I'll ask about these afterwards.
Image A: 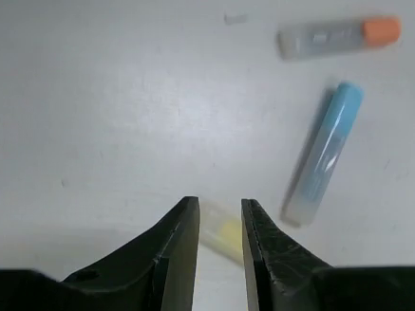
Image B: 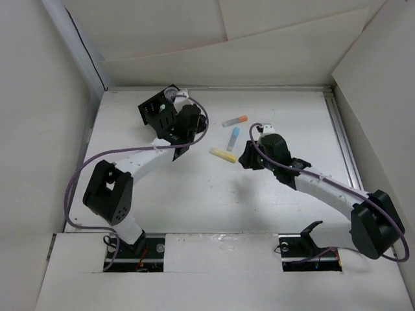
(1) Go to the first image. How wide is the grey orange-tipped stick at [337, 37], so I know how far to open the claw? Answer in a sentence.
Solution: The span of the grey orange-tipped stick at [337, 37] from edge to edge is 2.6 centimeters.
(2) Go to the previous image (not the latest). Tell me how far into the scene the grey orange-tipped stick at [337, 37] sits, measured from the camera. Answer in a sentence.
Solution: In camera coordinates, the grey orange-tipped stick at [337, 37] has a depth of 29.6 centimeters.
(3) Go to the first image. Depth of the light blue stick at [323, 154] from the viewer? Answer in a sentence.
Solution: Relative to the camera, the light blue stick at [323, 154] sits at a depth of 28.4 centimeters.
